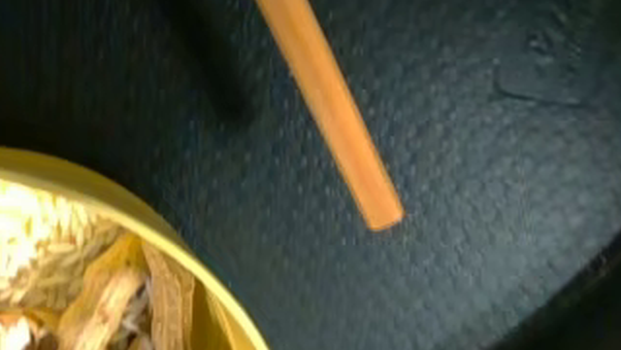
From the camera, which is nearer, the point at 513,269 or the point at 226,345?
the point at 226,345

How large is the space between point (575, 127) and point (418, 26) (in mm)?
49

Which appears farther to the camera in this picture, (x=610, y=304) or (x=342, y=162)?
(x=610, y=304)

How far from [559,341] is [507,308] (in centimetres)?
1.8

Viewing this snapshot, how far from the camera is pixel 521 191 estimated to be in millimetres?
163

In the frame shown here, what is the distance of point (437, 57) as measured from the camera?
0.15 metres

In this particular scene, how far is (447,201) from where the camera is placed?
16.0cm

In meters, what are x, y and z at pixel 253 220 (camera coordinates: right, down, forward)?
(-0.014, 0.011, 0.151)

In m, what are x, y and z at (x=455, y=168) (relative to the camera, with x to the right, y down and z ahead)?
(0.035, -0.001, 0.157)

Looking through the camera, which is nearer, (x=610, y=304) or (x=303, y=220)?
(x=303, y=220)

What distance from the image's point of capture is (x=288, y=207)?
15.1cm

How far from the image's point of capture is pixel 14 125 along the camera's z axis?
0.13 m

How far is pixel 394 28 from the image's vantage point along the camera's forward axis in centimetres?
14.3

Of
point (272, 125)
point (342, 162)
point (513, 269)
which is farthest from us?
point (513, 269)

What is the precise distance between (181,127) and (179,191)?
0.050ft

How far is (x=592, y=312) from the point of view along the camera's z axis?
17.5 cm

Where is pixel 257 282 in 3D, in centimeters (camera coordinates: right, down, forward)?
(-1.4, 2.7, 15.7)

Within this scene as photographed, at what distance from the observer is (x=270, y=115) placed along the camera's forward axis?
14.3 centimetres

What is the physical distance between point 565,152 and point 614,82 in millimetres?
20

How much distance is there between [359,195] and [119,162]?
0.185 feet

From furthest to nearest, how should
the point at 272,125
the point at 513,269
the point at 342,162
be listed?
1. the point at 513,269
2. the point at 272,125
3. the point at 342,162

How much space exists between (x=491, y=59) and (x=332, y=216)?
52 mm

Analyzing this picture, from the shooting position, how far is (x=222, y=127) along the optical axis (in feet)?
0.46
